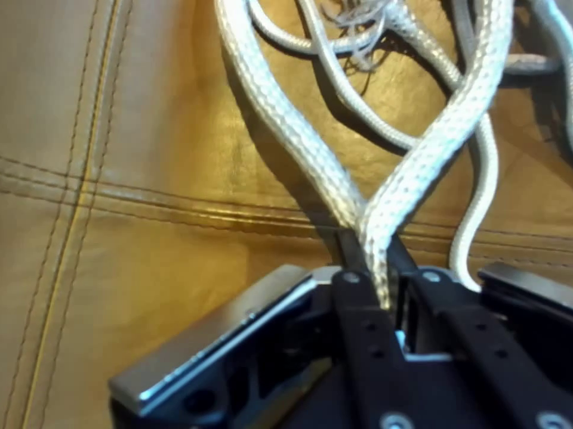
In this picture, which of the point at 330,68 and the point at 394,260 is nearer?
the point at 394,260

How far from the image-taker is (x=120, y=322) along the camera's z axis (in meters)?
0.19

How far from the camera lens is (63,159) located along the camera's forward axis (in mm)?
200

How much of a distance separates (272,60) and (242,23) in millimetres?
34

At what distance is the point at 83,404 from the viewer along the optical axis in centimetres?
18.5

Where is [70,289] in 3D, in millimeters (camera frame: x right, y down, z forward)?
(-95, 33, 194)

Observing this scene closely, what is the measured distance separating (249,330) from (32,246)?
0.14 m

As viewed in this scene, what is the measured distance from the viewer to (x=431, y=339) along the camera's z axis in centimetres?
11.1

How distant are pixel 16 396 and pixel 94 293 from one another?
0.167 feet

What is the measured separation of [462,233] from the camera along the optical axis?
0.620 ft

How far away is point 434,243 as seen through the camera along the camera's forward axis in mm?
194

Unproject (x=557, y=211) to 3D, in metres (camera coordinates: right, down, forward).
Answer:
(0.120, -0.001, 0.192)

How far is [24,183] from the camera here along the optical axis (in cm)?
19.7

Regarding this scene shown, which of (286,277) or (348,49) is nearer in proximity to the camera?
(286,277)

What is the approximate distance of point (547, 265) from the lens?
190 mm

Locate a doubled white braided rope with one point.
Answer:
(433,152)

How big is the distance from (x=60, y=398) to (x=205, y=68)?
15.9 centimetres
